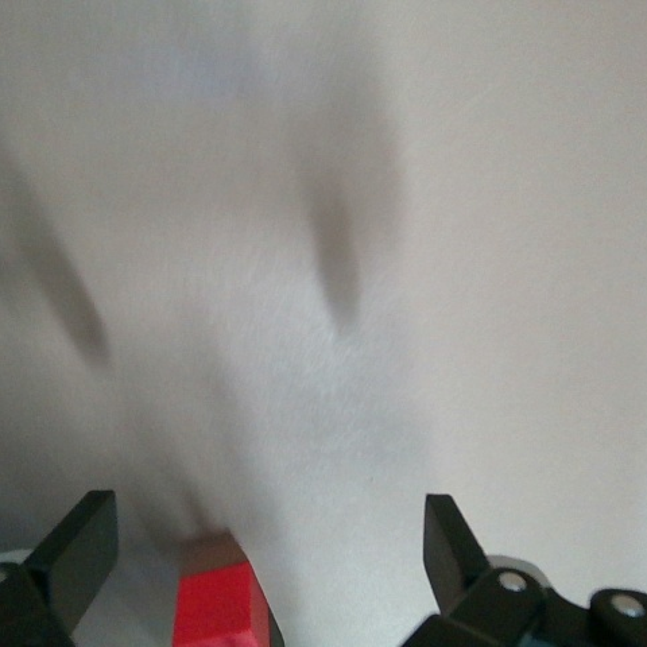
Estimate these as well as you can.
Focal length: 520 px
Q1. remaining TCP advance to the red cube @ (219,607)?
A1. The axial distance from the jaws to the red cube @ (219,607) is 0.049 meters.

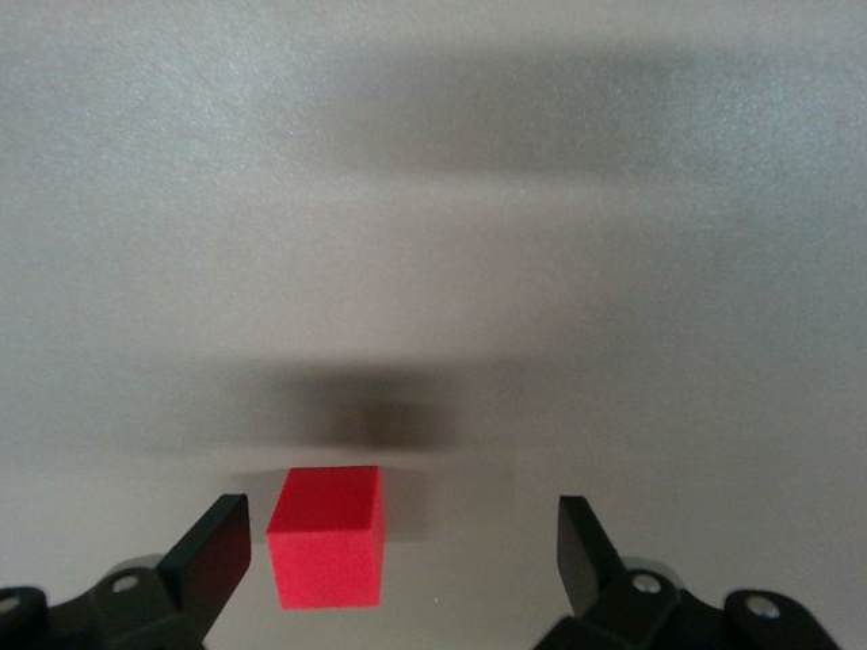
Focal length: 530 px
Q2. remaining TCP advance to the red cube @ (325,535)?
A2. The axial distance from the jaws to the red cube @ (325,535) is 0.008 meters.

